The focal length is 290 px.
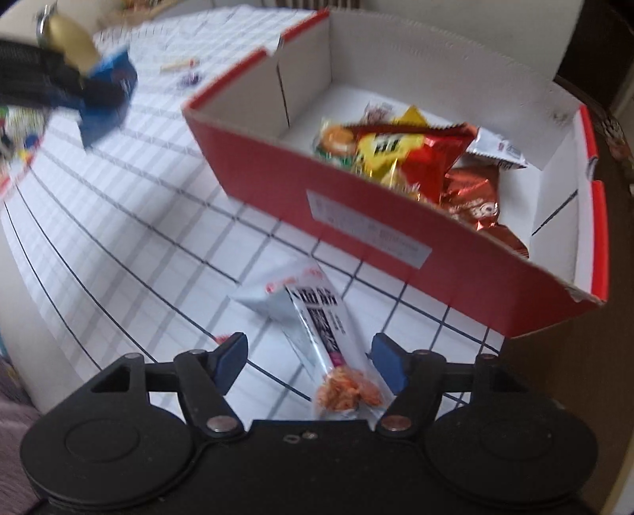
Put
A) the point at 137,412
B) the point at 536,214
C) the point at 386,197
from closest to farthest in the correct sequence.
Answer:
the point at 137,412 → the point at 386,197 → the point at 536,214

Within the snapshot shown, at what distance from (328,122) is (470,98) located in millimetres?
158

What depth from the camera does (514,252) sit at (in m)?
0.11

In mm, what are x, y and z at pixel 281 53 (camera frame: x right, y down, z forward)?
(-27, -193, 211)

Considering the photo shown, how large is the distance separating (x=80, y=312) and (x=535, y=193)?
1.635ft

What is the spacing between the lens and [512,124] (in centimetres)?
23.0

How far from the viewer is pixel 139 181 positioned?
11.61 inches

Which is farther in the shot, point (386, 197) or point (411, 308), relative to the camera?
point (411, 308)

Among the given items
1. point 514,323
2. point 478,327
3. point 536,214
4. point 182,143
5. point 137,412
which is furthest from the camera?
point 182,143

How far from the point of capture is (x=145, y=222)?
27.0 cm

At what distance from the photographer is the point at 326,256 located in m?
0.24

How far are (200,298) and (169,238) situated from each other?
0.07 m

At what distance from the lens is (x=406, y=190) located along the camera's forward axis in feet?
0.56

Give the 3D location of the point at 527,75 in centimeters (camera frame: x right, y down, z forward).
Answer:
(20.3, -18.3, 17.4)

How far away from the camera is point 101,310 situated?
9.38 inches

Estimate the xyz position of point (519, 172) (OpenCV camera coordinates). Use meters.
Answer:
(0.226, -0.106, 0.249)

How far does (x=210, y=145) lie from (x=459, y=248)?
17.5cm

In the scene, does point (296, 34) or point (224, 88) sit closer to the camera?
point (224, 88)

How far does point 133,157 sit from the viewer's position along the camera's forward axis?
31.4 cm

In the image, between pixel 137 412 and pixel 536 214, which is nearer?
pixel 137 412

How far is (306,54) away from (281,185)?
6.81 inches

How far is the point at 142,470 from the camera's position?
3.8 cm

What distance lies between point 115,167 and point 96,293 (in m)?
0.18
